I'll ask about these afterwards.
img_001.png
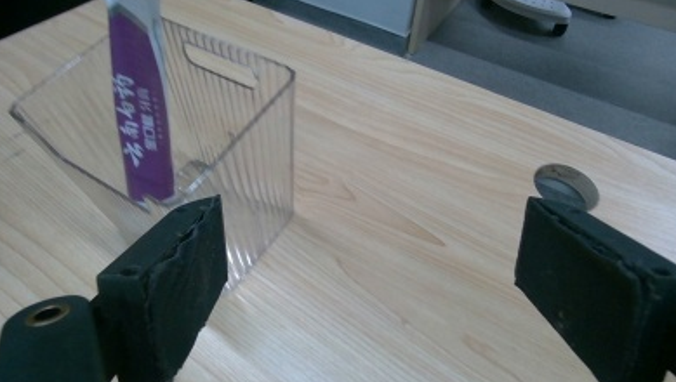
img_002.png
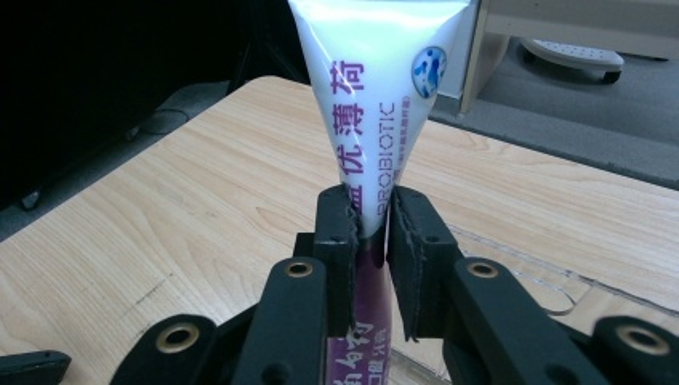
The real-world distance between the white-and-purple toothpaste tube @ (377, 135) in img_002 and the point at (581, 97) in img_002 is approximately 65 inches.
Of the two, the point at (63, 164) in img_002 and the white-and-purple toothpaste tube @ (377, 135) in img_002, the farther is the point at (63, 164) in img_002.
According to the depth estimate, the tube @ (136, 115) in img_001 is 8 inches from the camera.
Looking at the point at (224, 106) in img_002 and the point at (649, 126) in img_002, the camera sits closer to the point at (224, 106) in img_002.
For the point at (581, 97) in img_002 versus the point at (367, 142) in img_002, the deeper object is the point at (581, 97) in img_002.
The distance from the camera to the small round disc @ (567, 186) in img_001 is 12 inches.
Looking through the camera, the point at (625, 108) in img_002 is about 51 inches away.
